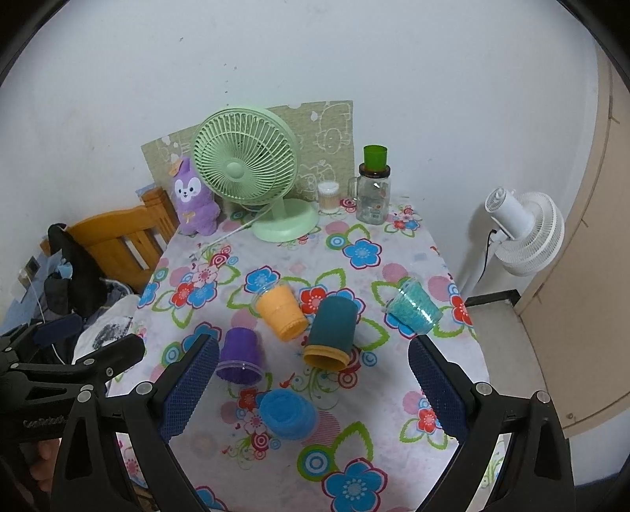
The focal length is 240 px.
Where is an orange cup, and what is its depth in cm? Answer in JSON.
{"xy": [281, 311], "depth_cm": 36.9}
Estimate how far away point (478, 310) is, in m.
1.148
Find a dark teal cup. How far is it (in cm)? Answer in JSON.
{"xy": [331, 332], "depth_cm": 33.6}
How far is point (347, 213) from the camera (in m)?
0.625
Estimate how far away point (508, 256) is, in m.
0.567
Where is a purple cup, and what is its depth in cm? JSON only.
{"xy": [240, 356], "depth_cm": 30.9}
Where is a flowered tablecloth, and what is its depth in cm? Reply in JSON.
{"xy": [354, 453], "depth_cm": 25.8}
